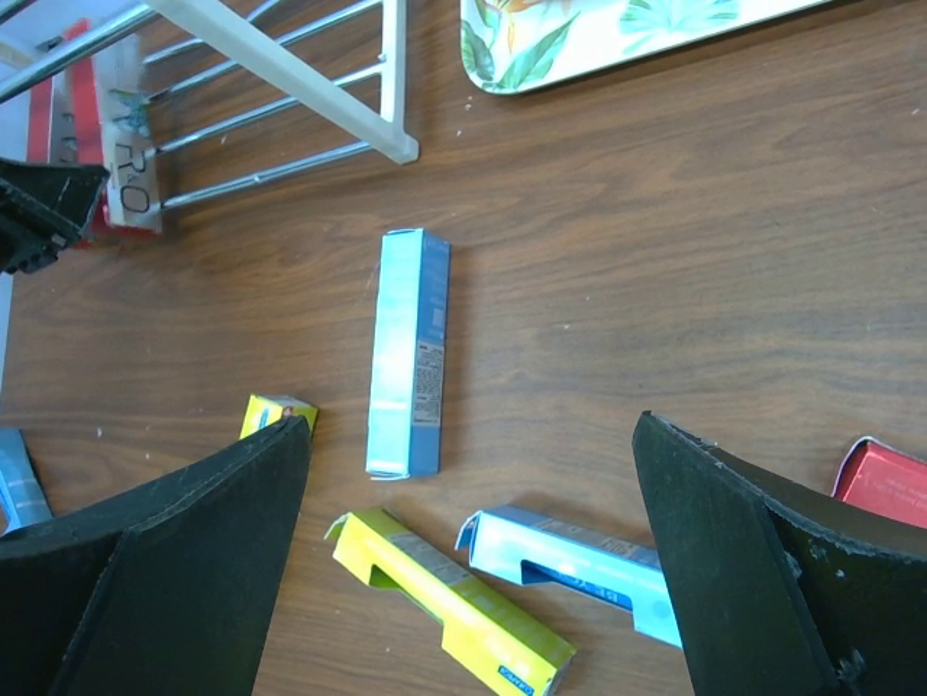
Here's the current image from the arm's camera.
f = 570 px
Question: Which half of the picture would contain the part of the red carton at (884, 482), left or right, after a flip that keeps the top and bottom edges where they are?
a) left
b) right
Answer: a) left

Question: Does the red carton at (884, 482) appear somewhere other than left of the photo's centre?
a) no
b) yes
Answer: b) yes

